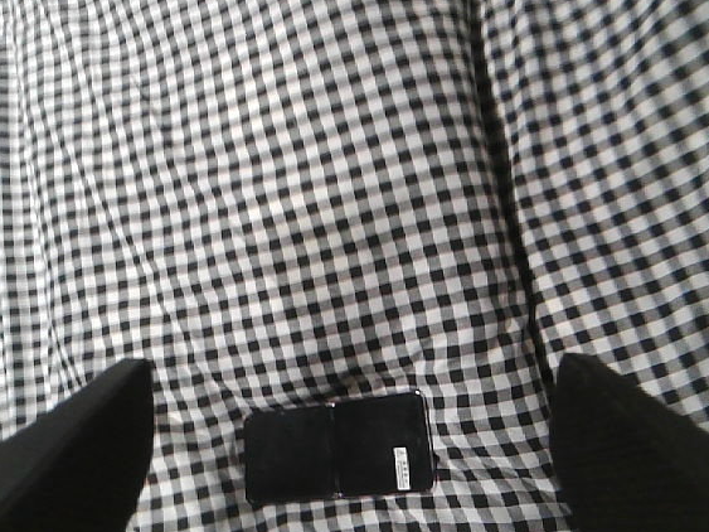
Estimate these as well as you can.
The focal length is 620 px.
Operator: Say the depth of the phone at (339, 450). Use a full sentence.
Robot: The camera is separated from the phone at (339, 450) by 53.2 centimetres.
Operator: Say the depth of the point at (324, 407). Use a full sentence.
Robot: The camera is separated from the point at (324, 407) by 54.0 centimetres.
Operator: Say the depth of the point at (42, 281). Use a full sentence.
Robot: The camera is separated from the point at (42, 281) by 61.9 centimetres.
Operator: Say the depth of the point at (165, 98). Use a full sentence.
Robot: The camera is separated from the point at (165, 98) by 60.3 centimetres.
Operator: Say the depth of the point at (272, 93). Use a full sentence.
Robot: The camera is separated from the point at (272, 93) by 54.6 centimetres.
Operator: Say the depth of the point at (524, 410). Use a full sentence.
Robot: The camera is separated from the point at (524, 410) by 47.0 centimetres.
